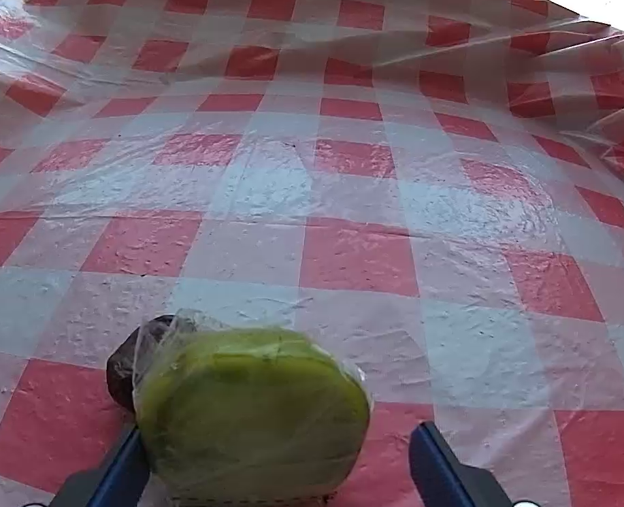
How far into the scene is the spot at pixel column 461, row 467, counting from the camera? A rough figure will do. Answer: ~8 centimetres.
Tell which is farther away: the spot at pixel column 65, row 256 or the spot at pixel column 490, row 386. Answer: The spot at pixel column 65, row 256.
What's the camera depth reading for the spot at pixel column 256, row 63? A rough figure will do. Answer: ~46 centimetres.
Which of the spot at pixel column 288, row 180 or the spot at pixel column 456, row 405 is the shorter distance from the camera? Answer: The spot at pixel column 456, row 405.
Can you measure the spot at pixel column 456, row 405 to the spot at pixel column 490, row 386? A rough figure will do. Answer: ~2 centimetres.
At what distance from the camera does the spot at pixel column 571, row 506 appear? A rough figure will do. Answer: ~11 centimetres.
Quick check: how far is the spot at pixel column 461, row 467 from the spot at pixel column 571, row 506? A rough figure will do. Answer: ~8 centimetres.
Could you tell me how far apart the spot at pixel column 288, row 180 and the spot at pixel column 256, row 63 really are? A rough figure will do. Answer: ~27 centimetres.
